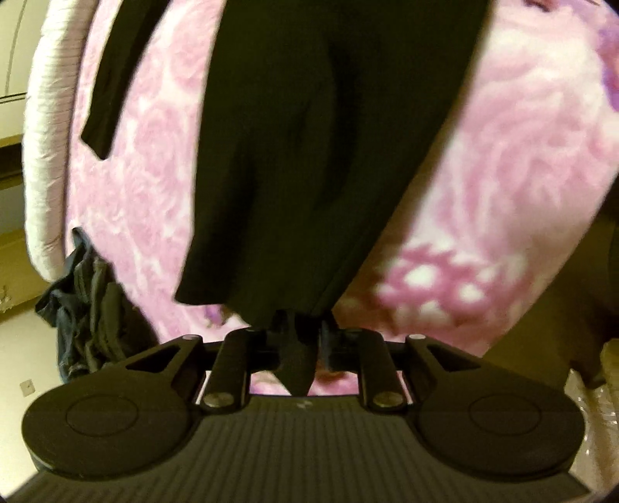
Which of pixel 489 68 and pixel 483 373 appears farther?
pixel 489 68

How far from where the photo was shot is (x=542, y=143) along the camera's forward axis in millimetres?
97

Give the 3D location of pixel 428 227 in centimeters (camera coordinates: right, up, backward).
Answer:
(6.4, 1.7, -14.6)

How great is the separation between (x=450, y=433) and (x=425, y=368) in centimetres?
3.1

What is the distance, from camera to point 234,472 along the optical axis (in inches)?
1.53

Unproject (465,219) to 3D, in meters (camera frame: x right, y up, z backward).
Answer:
(0.082, 0.020, -0.134)

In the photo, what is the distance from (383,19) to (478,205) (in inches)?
4.30

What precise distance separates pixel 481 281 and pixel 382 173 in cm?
8.0

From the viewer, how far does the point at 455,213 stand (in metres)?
0.14

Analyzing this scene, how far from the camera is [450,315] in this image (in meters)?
0.15

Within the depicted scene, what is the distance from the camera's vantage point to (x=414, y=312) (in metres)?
0.17

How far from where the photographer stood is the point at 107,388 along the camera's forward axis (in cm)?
5.4

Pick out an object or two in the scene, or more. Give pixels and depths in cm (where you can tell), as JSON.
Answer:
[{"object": "black garment", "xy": [317, 154]}, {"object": "floor", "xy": [23, 348]}, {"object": "black sleeve", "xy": [112, 77]}, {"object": "pink rose-patterned blanket", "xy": [503, 163], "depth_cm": 11.3}]

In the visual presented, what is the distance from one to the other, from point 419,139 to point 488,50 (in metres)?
0.07

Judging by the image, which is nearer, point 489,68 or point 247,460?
point 247,460

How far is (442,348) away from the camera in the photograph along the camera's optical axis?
0.09m

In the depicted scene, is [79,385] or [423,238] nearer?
[79,385]

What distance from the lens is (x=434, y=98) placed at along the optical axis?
116 mm
